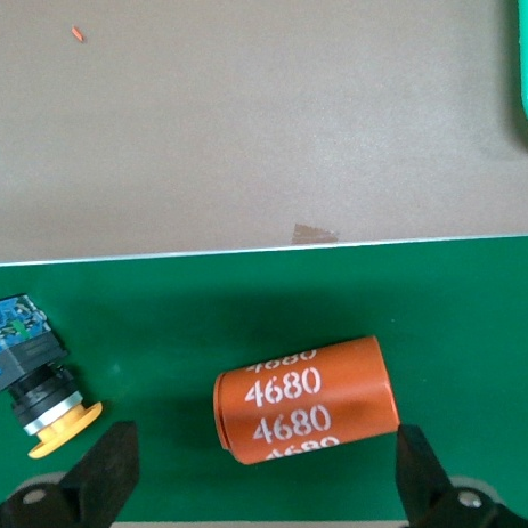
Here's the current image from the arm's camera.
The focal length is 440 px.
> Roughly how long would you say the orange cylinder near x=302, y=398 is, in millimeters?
Probably 79 mm.
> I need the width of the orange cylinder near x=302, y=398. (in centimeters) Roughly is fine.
I'd put it at 4 cm.
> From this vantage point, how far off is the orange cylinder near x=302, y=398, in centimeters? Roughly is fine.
Its depth is about 19 cm.
